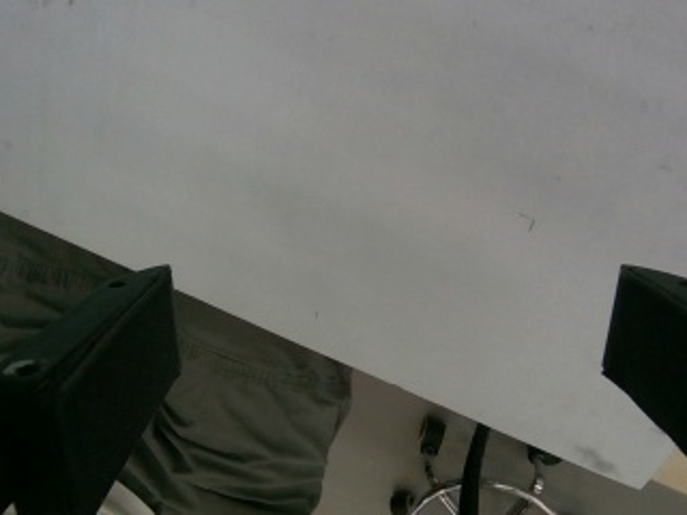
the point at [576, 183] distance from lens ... 19.0 cm
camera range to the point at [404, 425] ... 102.9 cm
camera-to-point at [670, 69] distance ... 17.2 cm
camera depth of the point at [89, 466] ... 6.6 cm
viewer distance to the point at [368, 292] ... 22.6 cm
